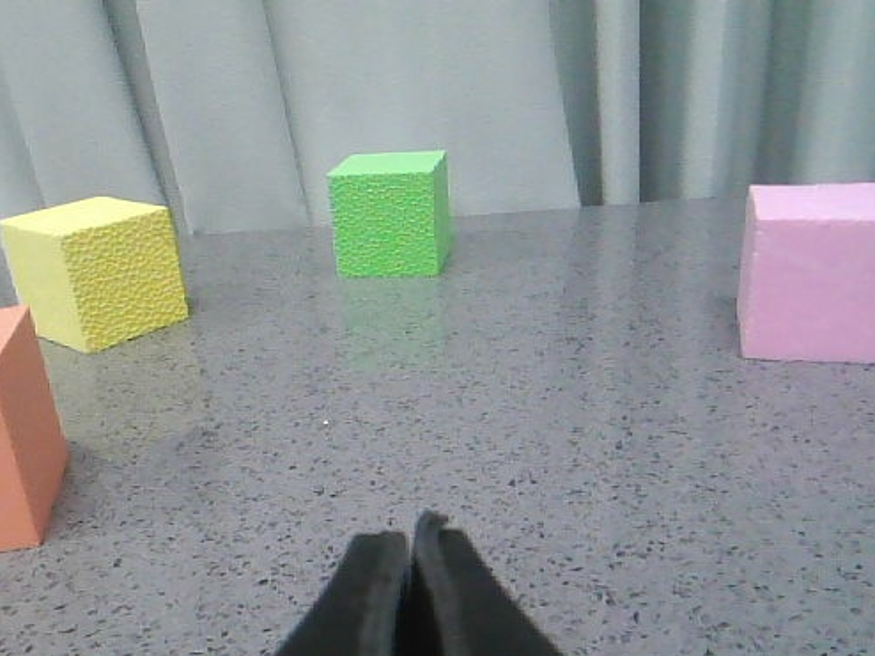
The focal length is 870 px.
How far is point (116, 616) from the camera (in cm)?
24.4
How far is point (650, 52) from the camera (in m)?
0.612
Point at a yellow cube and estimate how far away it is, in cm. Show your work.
Location: (92, 261)
Opposite edges: (18, 292), (177, 254)
Size in pixels = sqrt((177 - 18)^2 + (292 - 254)^2) = 163 px
Actual size ≈ 8.2 cm
Distance = focal length * actual size / size in pixels = 870 * 8.2 / 163 = 43.8 cm
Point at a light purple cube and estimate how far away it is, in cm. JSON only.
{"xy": [836, 252], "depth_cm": 33.8}
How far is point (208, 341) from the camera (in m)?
0.436
